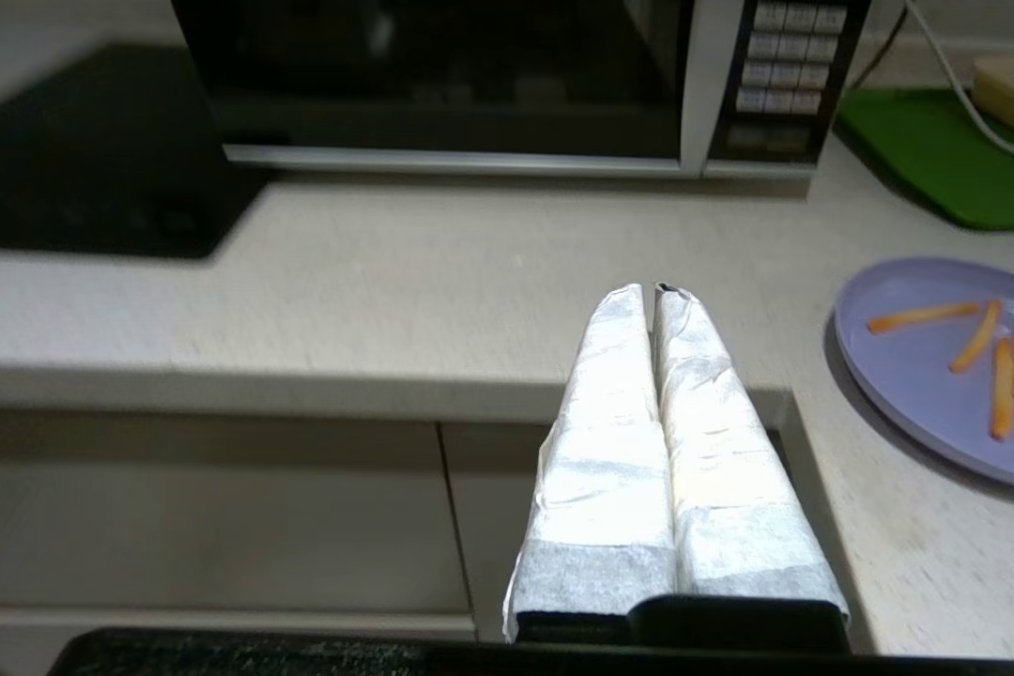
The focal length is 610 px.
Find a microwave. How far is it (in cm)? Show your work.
Position in the image: (543, 87)
Edge pixels: (205, 89), (841, 89)
Span in pixels = 841 - 205 = 636 px
Real span ≈ 47.5 cm
Depth = focal length · real span / span in pixels = 610 · 47.5 / 636 = 45.6 cm
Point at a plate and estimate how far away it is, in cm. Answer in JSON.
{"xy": [930, 400], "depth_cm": 36.3}
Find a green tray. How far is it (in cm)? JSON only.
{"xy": [906, 128], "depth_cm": 63.5}
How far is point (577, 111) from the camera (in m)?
0.463
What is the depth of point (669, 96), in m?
0.457
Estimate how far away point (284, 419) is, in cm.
39.0
